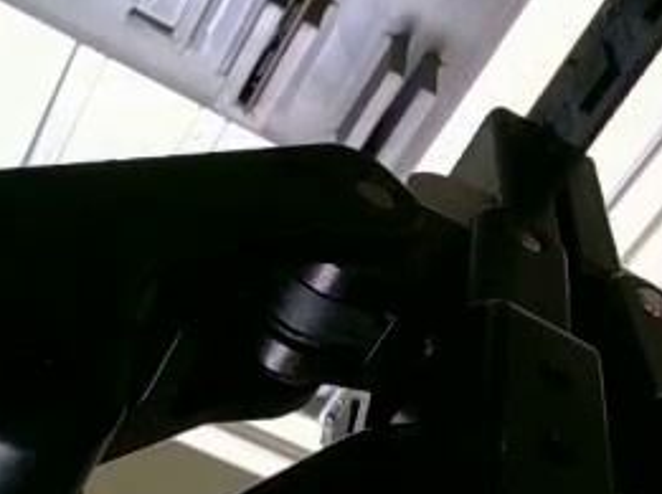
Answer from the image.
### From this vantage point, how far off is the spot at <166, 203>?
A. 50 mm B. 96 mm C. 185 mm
B

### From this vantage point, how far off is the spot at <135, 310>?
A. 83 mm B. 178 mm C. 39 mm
A

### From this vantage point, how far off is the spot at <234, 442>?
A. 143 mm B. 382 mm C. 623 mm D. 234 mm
B

